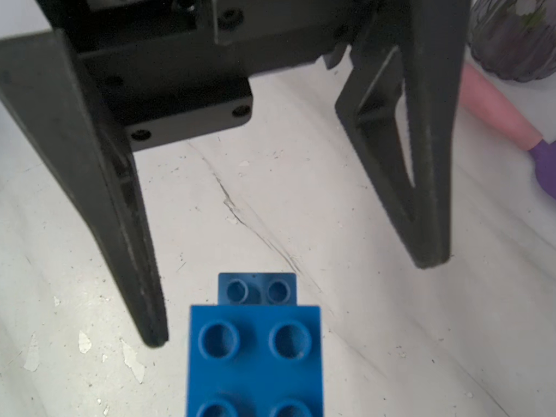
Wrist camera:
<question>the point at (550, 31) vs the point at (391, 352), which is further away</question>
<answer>Given the point at (550, 31) and the point at (391, 352), the farther one from the lens is the point at (550, 31).</answer>
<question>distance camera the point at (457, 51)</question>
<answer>Seen from the camera, the point at (457, 51) lies at a depth of 11.1 cm.</answer>
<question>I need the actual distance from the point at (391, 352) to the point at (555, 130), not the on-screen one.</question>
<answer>Measured in 3D, the distance from the point at (391, 352) to the point at (555, 130) is 24.9 cm.</answer>
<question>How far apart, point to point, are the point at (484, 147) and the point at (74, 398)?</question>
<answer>The point at (484, 147) and the point at (74, 398) sit about 41.7 cm from each other.</answer>
